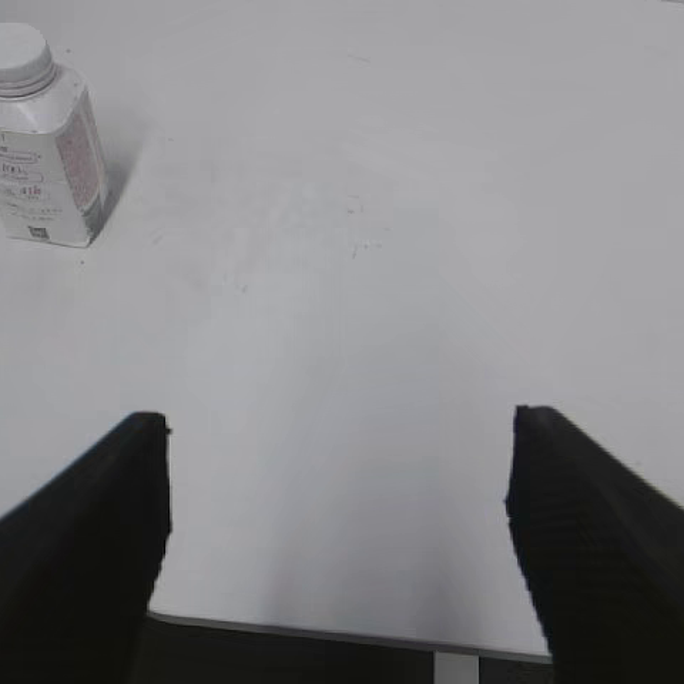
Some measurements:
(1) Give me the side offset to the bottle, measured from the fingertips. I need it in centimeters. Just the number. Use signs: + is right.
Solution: -16.4
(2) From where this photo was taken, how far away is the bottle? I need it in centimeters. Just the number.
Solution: 38.8
